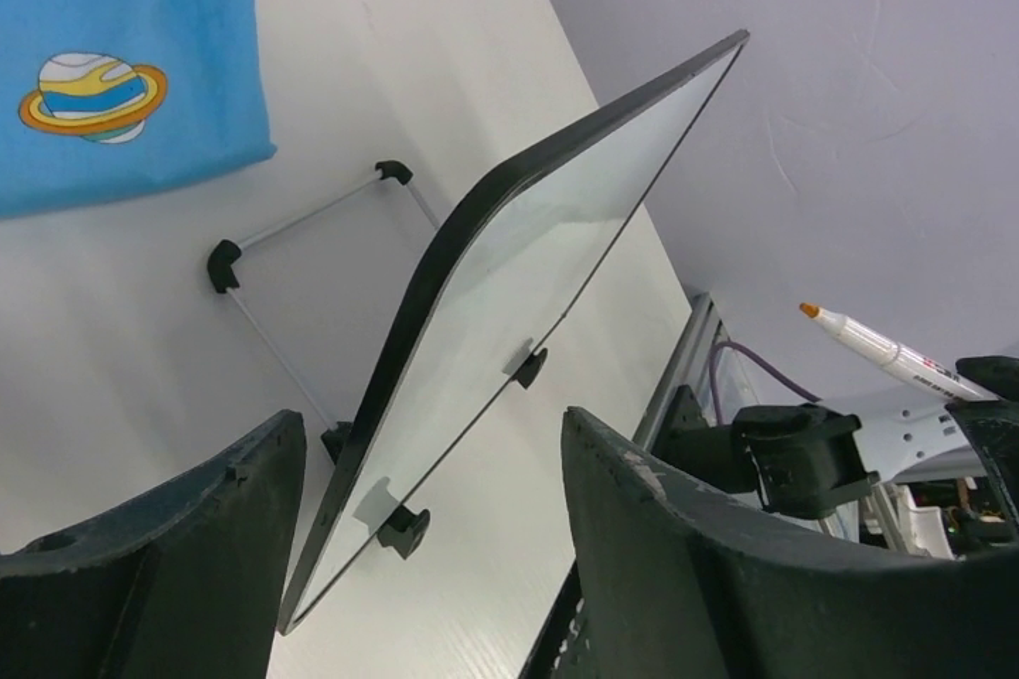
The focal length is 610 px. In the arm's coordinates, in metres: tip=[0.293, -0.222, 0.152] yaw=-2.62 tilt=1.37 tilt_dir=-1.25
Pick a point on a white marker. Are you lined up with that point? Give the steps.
White marker: at (914, 368)
Where the gripper would land if lowered straight down: (408, 424)
Gap right in the picture ≈ 0.129 m
Gap up in the picture ≈ 0.023 m
Picture right, in the arm's axes = (cos(yaw), sin(yaw)) = (cos(-2.62), sin(-2.62)) = (-0.867, -0.498)
Picture up, in the arm's axes = (-sin(yaw), cos(yaw)) = (0.498, -0.867)
Move = gap right × picture right + gap up × picture up = 0.129 × (-0.867, -0.498) + 0.023 × (0.498, -0.867) = (-0.100, -0.084) m
New position = tip + move = (0.293, -0.222) + (-0.100, -0.084) = (0.193, -0.306) m
Distance to move = √((-0.100)² + (-0.084)²) = 0.131 m
Lined up (within 0.02 m)? 0.131 ≥ 0.02, so no
